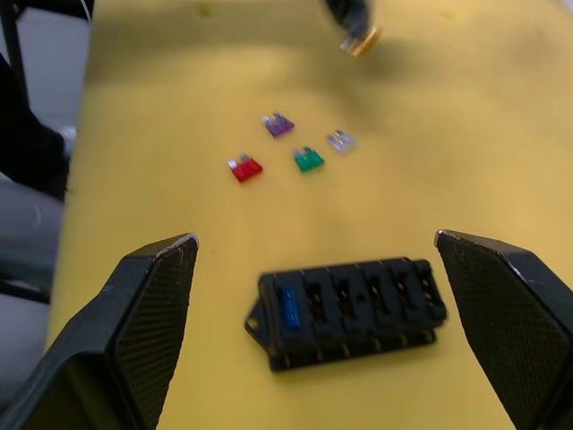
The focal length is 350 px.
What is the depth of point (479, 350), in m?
0.083
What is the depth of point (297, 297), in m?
0.174
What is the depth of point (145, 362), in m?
0.066
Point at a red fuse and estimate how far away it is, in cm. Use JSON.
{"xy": [247, 167], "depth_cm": 23.3}
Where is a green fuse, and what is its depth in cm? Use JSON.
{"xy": [309, 160], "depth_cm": 24.5}
